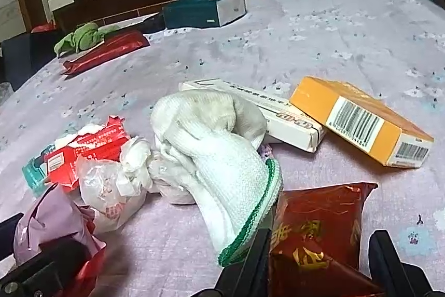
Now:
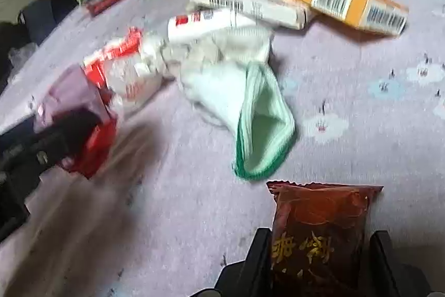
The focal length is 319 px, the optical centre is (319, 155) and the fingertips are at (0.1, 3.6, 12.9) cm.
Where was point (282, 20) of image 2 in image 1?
[292, 142]
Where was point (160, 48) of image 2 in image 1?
[146, 160]
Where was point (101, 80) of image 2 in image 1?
[74, 181]
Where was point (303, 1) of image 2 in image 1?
[315, 120]
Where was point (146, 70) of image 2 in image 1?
[129, 187]
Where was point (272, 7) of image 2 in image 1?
[281, 124]
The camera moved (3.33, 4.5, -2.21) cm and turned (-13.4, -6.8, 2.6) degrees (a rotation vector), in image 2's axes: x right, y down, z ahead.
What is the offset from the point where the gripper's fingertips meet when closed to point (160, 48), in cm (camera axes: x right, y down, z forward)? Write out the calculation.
Same point in image 1: (146, 160)
Lens distortion: too large to triangulate
Depth by eye ≈ 20.6 cm
Right of the camera ≈ -11.8 cm
Down from the camera ≈ -8.0 cm
Offset = (right, down, depth) - fingertips = (-11.8, -8.0, 20.6) - (0.1, 3.6, 12.9) = (-11.9, -11.6, 7.7) cm
If I closed now, would that point be between the fingertips? no
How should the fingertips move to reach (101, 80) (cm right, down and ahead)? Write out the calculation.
Same point in image 1: (74, 181)
Lens distortion: too large to triangulate
Depth by eye ≈ 21.0 cm
Right of the camera ≈ -17.8 cm
Down from the camera ≈ -6.1 cm
Offset = (right, down, depth) - fingertips = (-17.8, -6.1, 21.0) - (0.1, 3.6, 12.9) = (-17.9, -9.7, 8.1) cm
If I closed now, would that point be between the fingertips? no
